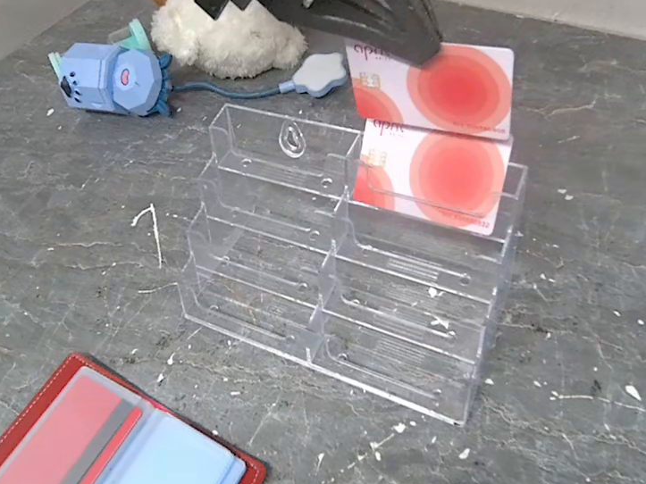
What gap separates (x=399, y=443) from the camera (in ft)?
1.139

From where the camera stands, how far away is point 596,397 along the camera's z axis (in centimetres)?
35.0

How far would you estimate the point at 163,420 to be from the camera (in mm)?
361

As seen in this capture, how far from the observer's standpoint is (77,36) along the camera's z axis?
2.310 feet

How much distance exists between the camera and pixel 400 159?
35.7cm

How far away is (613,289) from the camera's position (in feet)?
1.291

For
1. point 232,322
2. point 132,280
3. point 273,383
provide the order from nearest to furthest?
point 273,383 → point 232,322 → point 132,280

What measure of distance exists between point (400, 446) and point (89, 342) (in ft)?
0.732

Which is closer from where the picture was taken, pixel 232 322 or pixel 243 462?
pixel 243 462

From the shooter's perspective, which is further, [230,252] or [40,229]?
[40,229]

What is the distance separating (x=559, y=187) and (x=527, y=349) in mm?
137

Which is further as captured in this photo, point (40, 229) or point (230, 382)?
point (40, 229)

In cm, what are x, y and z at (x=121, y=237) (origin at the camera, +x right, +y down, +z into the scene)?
(-16.3, -0.3, 47.8)

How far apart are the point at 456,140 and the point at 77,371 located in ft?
0.904

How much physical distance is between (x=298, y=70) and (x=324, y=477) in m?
0.381

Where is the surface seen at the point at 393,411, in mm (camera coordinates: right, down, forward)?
(40, 93, 359)

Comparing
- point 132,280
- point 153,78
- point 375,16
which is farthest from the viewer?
point 153,78

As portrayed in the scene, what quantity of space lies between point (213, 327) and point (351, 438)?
11.8 cm

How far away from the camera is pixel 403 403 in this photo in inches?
14.22

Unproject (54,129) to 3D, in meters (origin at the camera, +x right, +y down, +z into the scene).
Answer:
(-0.269, -0.106, 0.587)

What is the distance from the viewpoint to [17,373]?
408mm

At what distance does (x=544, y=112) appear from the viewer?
50.9cm

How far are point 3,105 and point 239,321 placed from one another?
1.324 ft
